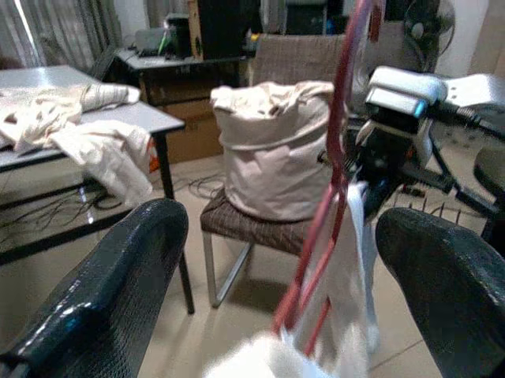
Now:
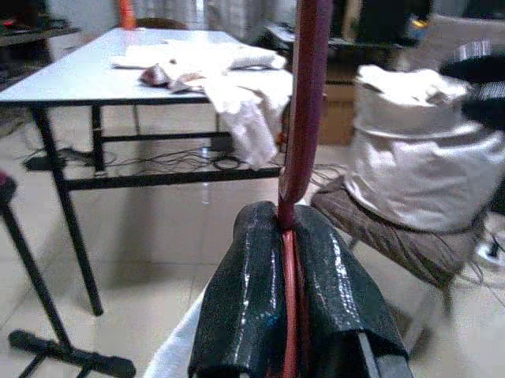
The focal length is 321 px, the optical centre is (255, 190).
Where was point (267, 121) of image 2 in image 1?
[135, 161]
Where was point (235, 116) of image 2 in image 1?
[99, 165]
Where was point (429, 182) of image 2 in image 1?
[291, 179]
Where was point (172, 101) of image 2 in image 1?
[21, 165]
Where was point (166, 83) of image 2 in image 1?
[10, 146]
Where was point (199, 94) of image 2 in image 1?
[53, 151]
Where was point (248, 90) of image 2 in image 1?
[106, 135]
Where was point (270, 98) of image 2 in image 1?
[131, 139]
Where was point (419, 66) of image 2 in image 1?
[260, 79]
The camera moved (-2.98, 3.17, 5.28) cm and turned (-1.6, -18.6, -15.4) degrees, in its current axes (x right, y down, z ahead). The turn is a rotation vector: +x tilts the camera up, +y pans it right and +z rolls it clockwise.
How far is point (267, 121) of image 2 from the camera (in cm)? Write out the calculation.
Match in image 1: (135, 161)
Lens distortion: small
Corrected for the turn = (135, 161) rotated by (1.6, 18.6, 15.4) degrees = (255, 138)
Shift in y = 138 − 121 = 17 px
Pixels from centre = 138 − 190 = -52 px
Depth = (focal length × move down − pixels from centre × move ahead) ÷ shift = (321 × 3.17 − (-52) × 5.28) ÷ 17 = (1017.57 − (-274.56)) ÷ 17 = 1292.13 ÷ 17 = 76.0 cm
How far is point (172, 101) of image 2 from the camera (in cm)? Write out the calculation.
Match in image 1: (21, 165)
Lens distortion: small
Corrected for the turn = (21, 165) rotated by (1.6, 18.6, 15.4) degrees = (165, 121)
Shift in y = 121 − 101 = 20 px
Pixels from centre = 121 − 190 = -69 px
Depth = (focal length × move down − pixels from centre × move ahead) ÷ shift = (321 × 3.17 − (-69) × 5.28) ÷ 20 = (1017.57 − (-364.32)) ÷ 20 = 1381.89 ÷ 20 = 69.1 cm
